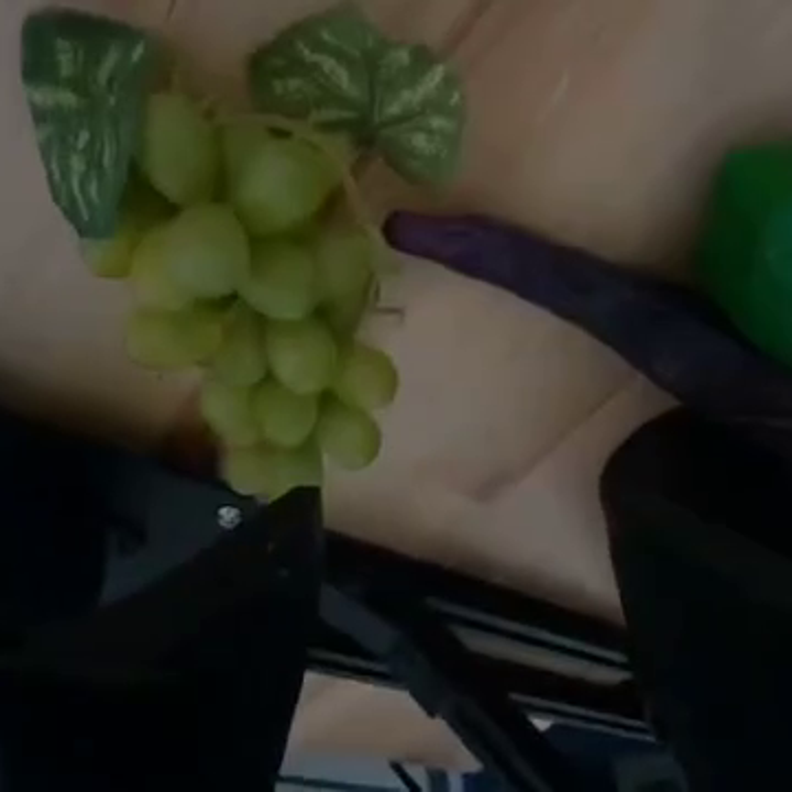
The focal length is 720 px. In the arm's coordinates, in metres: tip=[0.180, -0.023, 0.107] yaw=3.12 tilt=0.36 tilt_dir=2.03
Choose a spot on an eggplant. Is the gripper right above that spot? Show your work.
Eggplant: pixel (586, 298)
Going straight down, the gripper lands at: (375, 205)
Error right in the picture: about 0.066 m
Error up in the picture: about -0.032 m
Picture right, in the arm's axes = (cos(yaw), sin(yaw)) = (cos(3.12), sin(3.12)) = (-1.000, 0.022)
Picture up, in the arm's axes = (-sin(yaw), cos(yaw)) = (-0.022, -1.000)
Move = error right * picture right + error up * picture up = 0.066 * (-1.000, 0.022) + (-0.032) * (-0.022, -1.000) = (-0.065, 0.033) m
Target = tip + move = (0.180, -0.023) + (-0.065, 0.033) = (0.115, 0.010) m
Length of the move = sqrt((-0.065)^2 + 0.033^2) = 0.073 m
Lined up (within 0.02 m)? 0.073 >= 0.02, so no
